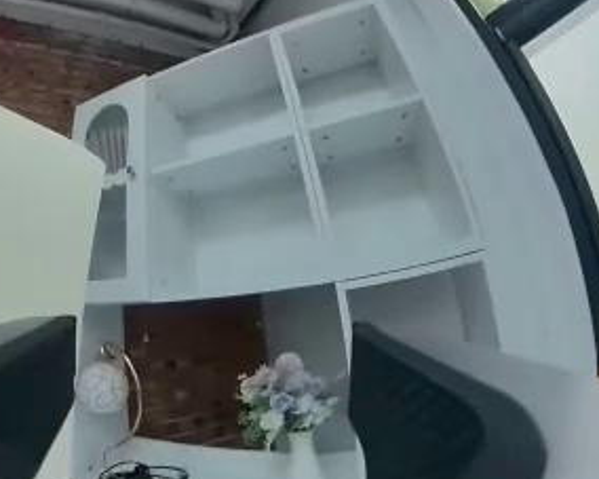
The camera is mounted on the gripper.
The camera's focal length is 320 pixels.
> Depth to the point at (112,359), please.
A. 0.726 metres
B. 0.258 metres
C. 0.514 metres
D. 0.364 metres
A
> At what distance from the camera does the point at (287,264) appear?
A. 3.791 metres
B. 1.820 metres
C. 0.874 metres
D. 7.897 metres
C
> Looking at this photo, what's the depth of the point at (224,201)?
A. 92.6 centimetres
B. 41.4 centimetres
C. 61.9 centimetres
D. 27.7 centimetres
A
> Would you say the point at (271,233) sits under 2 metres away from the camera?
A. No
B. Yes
B
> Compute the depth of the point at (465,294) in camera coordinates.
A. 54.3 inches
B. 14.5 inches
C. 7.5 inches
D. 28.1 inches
D
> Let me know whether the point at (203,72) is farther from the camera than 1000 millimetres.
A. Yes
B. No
B
